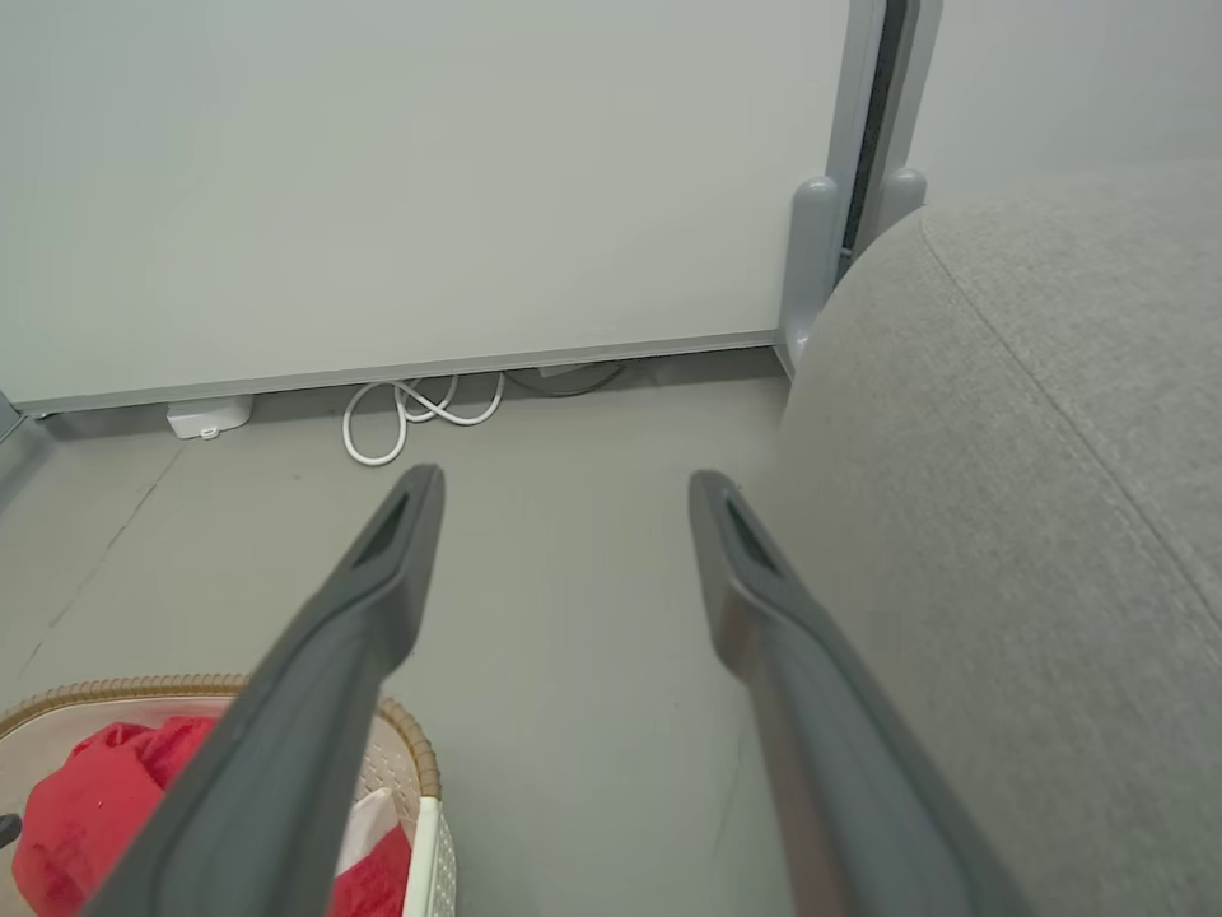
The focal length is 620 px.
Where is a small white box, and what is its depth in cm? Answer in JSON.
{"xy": [208, 415], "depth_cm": 77.2}
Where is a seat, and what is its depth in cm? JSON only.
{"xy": [1099, 447], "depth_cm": 17.5}
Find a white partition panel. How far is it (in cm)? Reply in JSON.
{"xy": [335, 191], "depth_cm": 57.4}
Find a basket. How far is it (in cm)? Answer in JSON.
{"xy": [404, 740], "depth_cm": 32.2}
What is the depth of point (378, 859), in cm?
35.4
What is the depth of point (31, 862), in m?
0.29
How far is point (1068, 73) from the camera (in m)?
0.50
